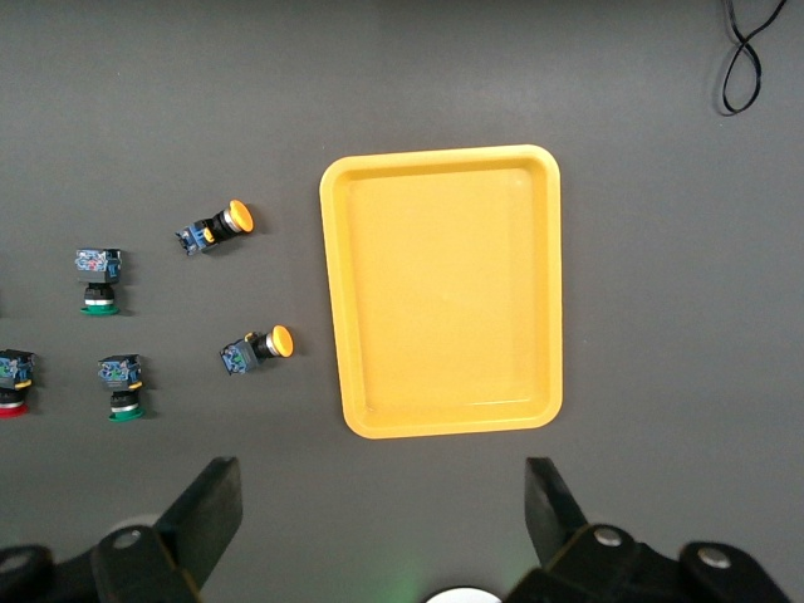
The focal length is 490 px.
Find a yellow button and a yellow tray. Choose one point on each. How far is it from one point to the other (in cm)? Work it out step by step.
Yellow button: at (239, 212), depth ≈ 54.5 cm
Yellow tray: at (442, 239), depth ≈ 57.4 cm
Difference in the image plane ≈ 23.2 cm
Depth difference = 57.4 − 54.5 = 2.9 cm
Total distance = √(difference in the image plane² + depth difference²) = √(23.2² + 2.9²) = 23.4 cm
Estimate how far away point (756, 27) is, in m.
0.528
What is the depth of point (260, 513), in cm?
65.1
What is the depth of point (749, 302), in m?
0.589
